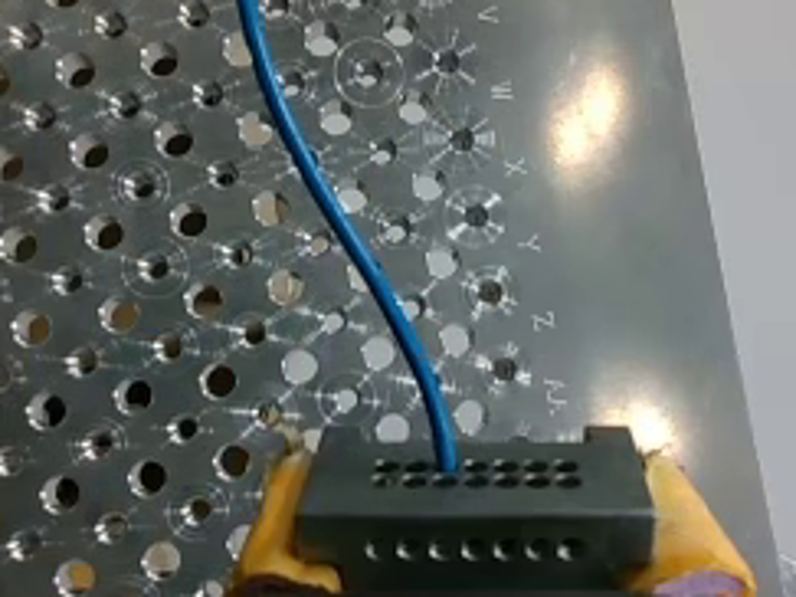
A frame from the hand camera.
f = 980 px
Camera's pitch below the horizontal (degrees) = 84°
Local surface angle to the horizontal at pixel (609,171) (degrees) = 2°
